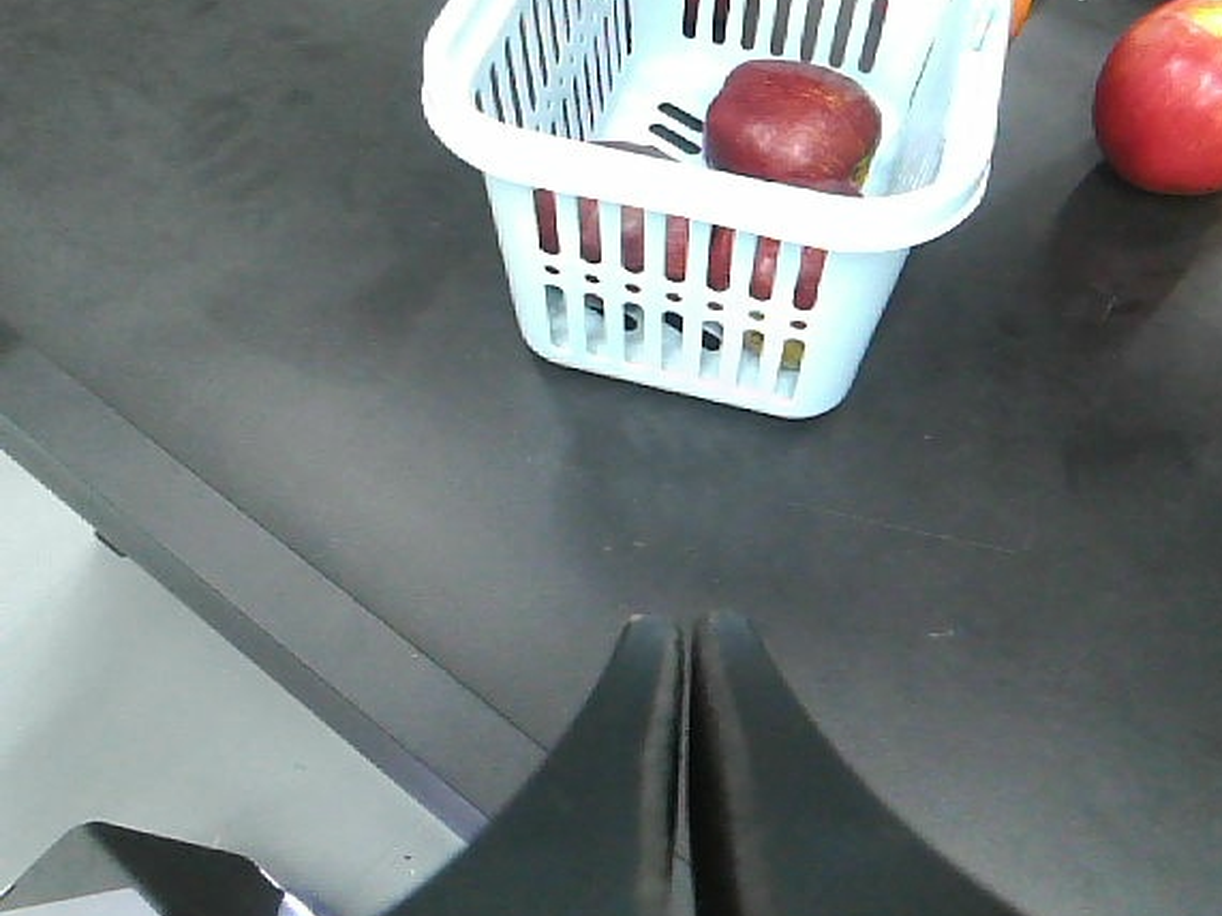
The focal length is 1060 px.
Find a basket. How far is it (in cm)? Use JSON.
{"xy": [559, 52], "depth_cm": 47.1}
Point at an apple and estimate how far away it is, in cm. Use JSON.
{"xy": [1201, 84], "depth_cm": 51.0}
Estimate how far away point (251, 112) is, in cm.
57.2
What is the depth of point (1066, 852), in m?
0.37
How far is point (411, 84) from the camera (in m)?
0.59
